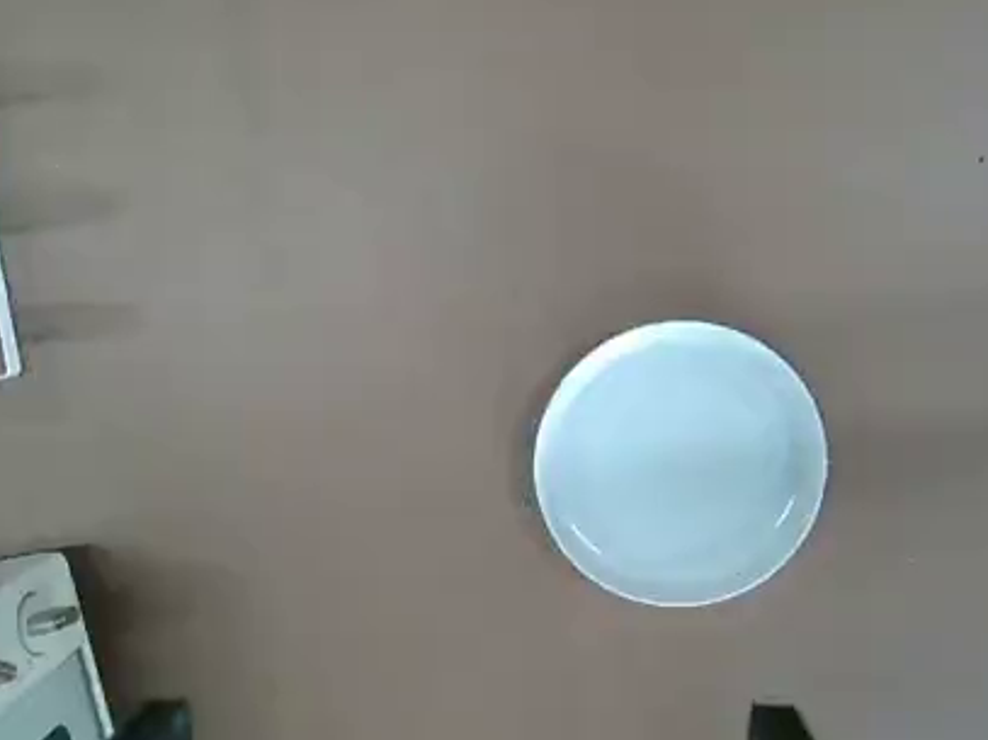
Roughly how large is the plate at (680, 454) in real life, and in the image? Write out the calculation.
Physical size ≈ 18.5 cm
Opposite edges: (535, 463), (826, 463)
Size in the image = 826 − 535 = 291 px
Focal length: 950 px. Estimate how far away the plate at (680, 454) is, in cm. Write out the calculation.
Depth = focal length × physical size ÷ size in the image = 950 × 18.5 ÷ 291 = 60.4 cm
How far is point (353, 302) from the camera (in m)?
0.61
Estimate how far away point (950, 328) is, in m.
0.60
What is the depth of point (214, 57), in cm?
59.0
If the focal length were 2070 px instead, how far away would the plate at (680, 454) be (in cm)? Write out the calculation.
Depth = focal length × physical size ÷ size in the image = 2070 × 18.5 ÷ 291 = 131.6 cm
